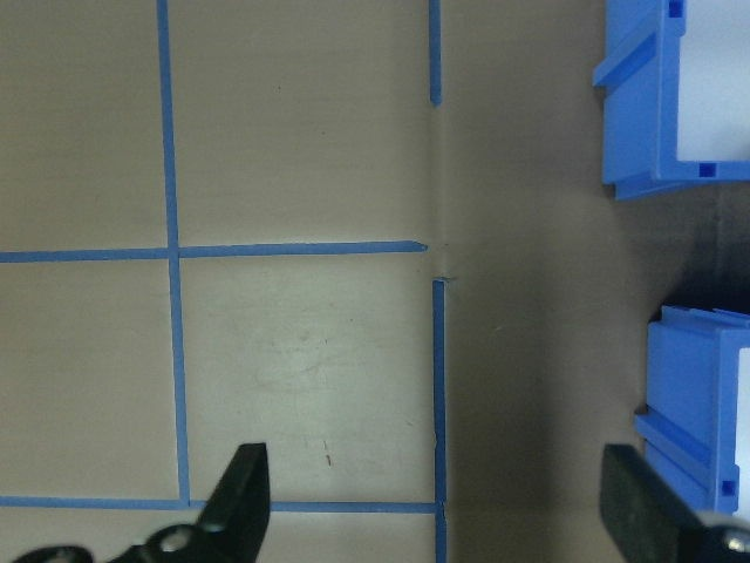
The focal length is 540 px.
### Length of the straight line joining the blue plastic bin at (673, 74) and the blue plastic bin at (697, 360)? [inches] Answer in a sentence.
The direct distance between the blue plastic bin at (673, 74) and the blue plastic bin at (697, 360) works out to 7.6 inches.

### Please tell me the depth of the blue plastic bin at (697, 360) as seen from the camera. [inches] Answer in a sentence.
Seen from the camera, the blue plastic bin at (697, 360) lies at a depth of 15.0 inches.

